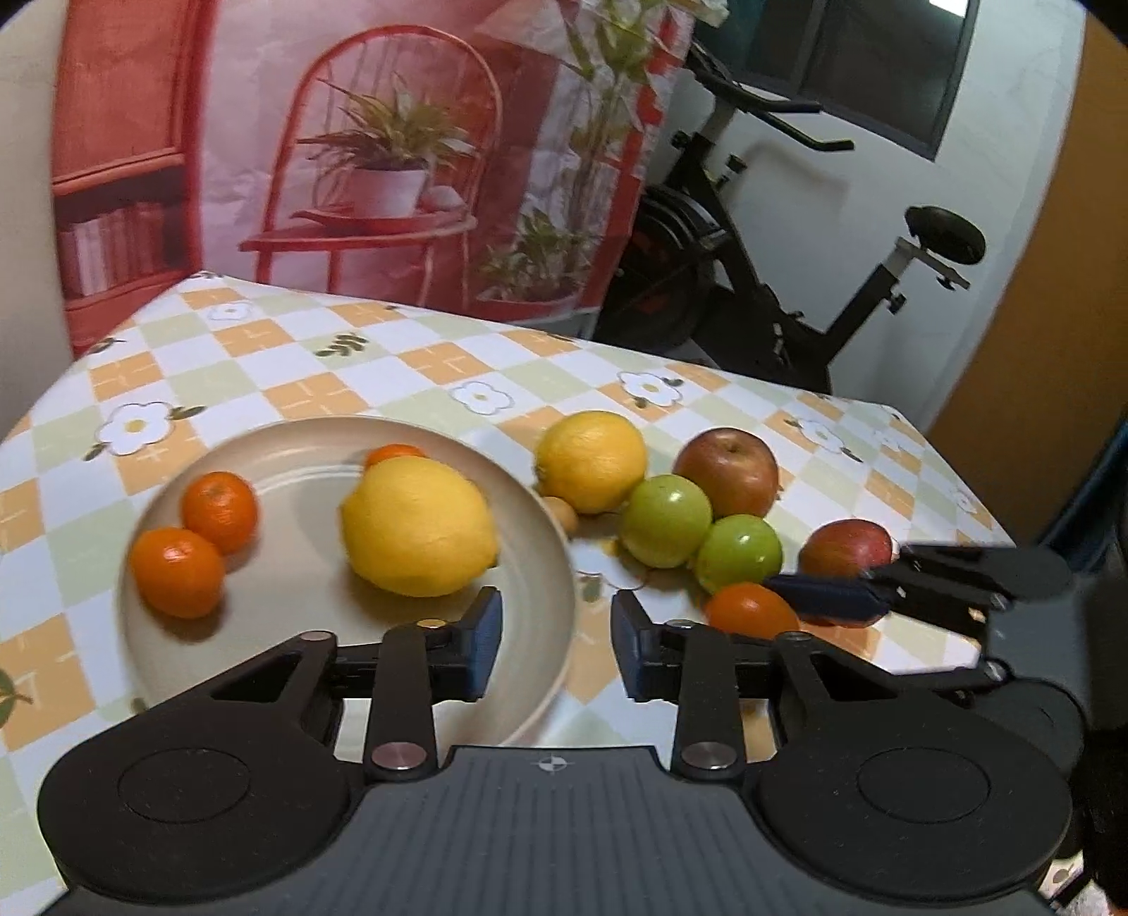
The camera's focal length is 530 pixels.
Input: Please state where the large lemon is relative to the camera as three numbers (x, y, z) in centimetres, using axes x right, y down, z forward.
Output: (-4.8, 1.8, 18.5)
